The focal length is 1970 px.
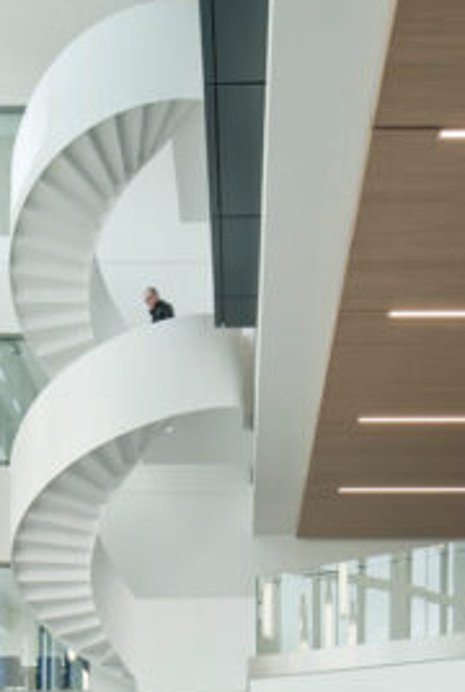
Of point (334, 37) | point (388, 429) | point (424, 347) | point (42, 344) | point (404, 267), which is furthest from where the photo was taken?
point (42, 344)

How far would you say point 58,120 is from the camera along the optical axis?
17.2 m

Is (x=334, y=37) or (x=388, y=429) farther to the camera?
(x=388, y=429)

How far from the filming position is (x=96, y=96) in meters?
16.5

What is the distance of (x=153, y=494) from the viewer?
2501cm

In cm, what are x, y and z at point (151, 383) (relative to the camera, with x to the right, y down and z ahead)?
(-81, 37, 1965)

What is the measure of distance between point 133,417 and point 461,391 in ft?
13.2

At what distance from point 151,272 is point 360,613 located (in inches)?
274

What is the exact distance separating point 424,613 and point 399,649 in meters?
0.55

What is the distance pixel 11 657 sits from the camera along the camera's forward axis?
24.8 meters

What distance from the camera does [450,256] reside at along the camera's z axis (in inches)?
502

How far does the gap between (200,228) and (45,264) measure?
525 cm

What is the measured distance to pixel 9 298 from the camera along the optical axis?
25.3m

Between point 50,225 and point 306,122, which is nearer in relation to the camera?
point 306,122

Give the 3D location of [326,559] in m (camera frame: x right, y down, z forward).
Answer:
(1.20, 2.71, 24.97)

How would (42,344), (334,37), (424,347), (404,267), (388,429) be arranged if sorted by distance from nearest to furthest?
(334,37) < (404,267) < (424,347) < (388,429) < (42,344)

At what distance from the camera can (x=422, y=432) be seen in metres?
18.5

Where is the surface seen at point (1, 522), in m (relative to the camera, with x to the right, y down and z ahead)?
(-2.92, 2.24, 24.92)

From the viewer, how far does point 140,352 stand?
778 inches

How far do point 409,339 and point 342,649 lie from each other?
6.21 metres

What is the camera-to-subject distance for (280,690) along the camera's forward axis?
21066 millimetres

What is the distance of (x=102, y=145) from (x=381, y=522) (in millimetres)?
7852

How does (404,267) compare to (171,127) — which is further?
(171,127)
